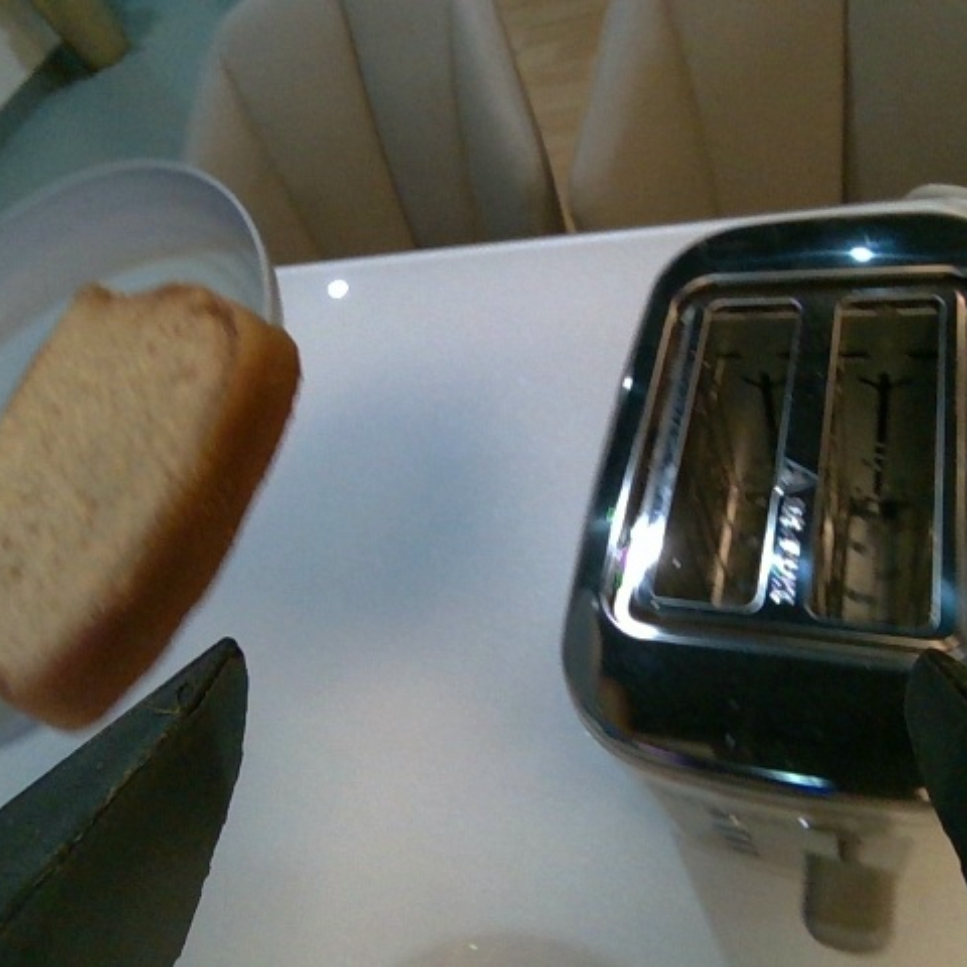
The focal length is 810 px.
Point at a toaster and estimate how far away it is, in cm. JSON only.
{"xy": [820, 504], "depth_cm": 28.0}
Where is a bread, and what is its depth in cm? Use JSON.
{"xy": [87, 528], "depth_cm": 17.7}
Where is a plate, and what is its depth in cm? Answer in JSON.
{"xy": [131, 226], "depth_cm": 28.9}
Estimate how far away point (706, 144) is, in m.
0.750
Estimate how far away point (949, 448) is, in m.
0.280
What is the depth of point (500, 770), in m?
0.465
